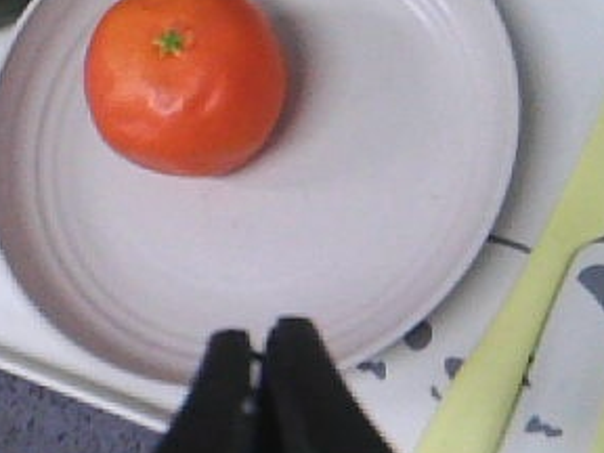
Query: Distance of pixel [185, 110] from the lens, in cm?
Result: 33.0 centimetres
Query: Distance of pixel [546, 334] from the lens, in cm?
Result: 33.9 centimetres
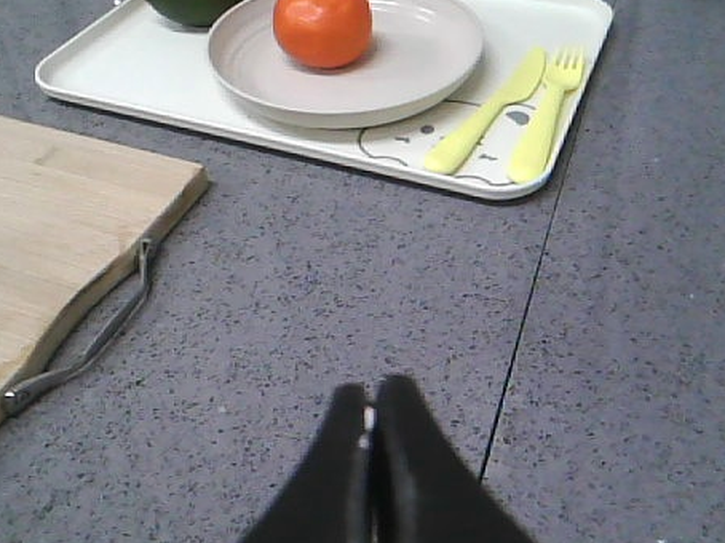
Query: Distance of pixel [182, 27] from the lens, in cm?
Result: 62.5 centimetres
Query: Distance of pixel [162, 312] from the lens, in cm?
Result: 41.1 centimetres
